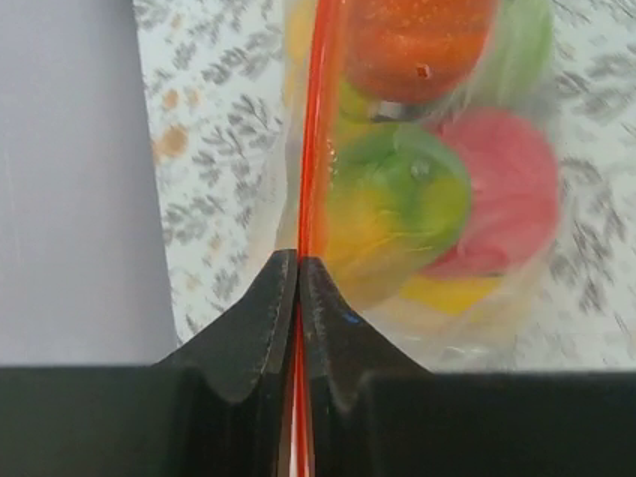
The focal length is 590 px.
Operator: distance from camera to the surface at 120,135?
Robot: It's about 53.6 centimetres away.
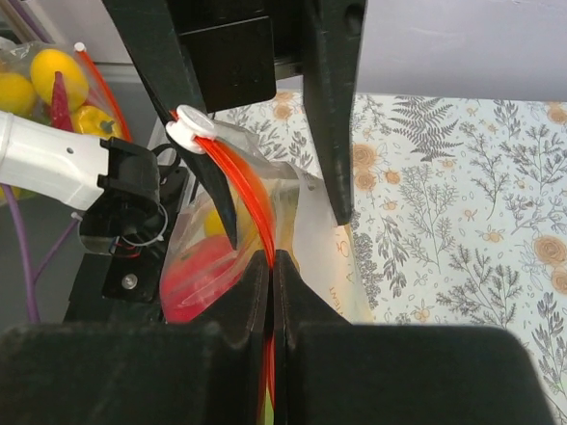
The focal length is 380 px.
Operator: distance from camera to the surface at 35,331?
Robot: It's about 3.4 centimetres away.
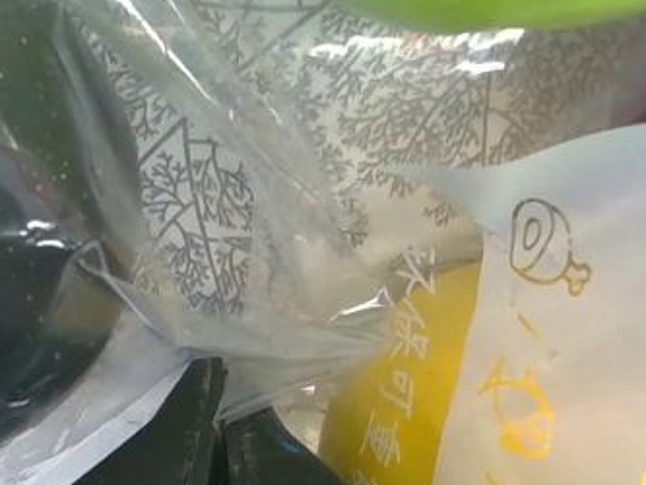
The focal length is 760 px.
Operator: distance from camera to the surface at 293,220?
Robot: It's about 13.4 centimetres away.
